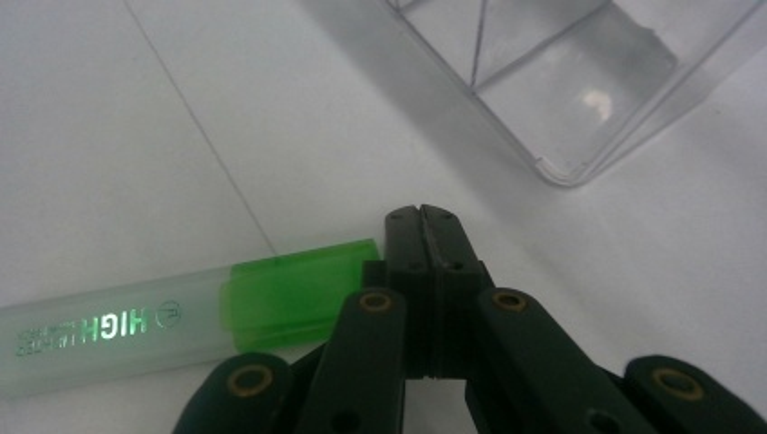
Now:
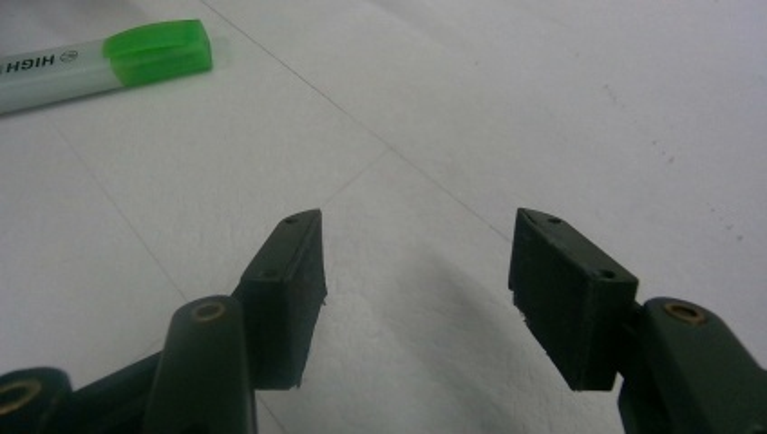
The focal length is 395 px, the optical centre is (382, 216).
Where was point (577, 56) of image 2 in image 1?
out of view
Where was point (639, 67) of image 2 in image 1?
out of view
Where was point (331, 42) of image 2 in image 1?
hidden
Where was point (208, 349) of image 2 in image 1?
on the gripper
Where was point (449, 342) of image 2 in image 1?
out of view
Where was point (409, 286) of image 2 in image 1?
out of view
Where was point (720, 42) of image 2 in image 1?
out of view
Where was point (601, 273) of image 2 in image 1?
on the gripper
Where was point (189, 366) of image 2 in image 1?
on the gripper
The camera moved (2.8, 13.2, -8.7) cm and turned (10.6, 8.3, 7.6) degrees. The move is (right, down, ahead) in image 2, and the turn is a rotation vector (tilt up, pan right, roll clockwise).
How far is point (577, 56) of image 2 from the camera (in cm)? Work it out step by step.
In image 1: out of view, so can't triangulate
Depth by eye ~ 18.0 cm
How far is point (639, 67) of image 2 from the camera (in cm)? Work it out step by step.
In image 1: out of view, so can't triangulate
Depth by eye ~ 17.7 cm
